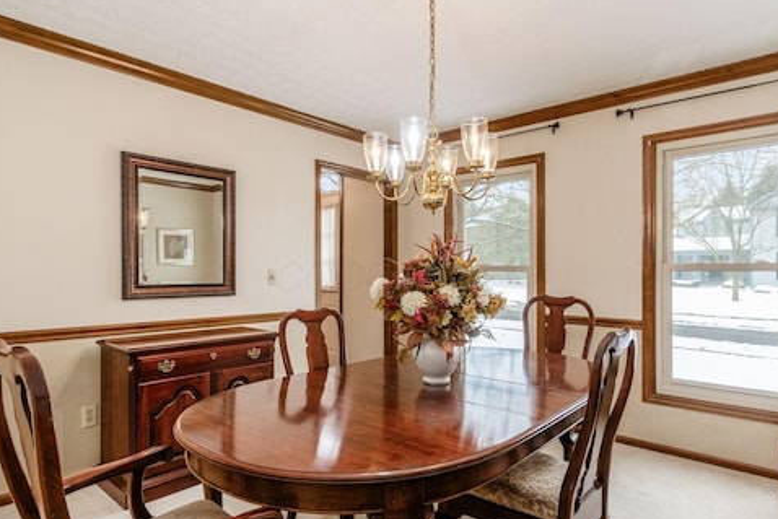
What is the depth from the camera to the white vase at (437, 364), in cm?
199.9
